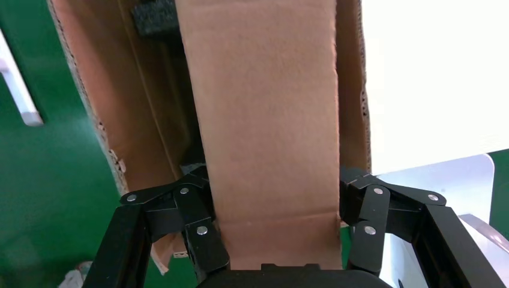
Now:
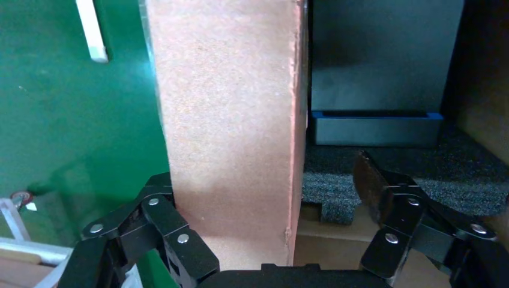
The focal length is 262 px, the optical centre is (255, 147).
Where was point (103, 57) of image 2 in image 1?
[38, 121]
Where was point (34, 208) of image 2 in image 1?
out of view
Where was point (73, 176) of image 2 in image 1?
[16, 247]
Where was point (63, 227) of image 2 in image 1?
out of view
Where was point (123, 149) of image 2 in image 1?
[69, 204]
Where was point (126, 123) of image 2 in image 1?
[70, 178]
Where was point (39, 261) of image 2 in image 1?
out of view
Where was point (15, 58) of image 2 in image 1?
out of view
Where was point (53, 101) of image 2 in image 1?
out of view
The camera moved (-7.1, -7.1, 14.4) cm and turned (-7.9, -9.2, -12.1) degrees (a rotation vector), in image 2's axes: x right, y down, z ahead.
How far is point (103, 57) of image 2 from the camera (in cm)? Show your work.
In image 1: (38, 121)
Lens distortion: small
Without the rotation = (38, 121) rotated by (7.9, 9.2, 12.1) degrees = (108, 51)
Disparity in y = 51 - 57 = -6 px, too small to triangulate
Depth by eye ≈ 78.1 cm
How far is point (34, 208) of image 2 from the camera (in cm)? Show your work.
In image 1: out of view, so can't triangulate
Depth by eye ≈ 131.8 cm
